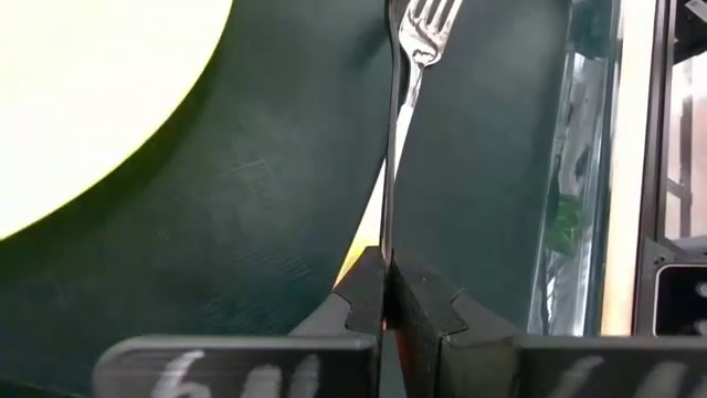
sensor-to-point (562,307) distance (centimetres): 16
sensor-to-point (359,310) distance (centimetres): 7
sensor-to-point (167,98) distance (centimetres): 11
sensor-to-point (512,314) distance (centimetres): 16
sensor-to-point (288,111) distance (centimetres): 14
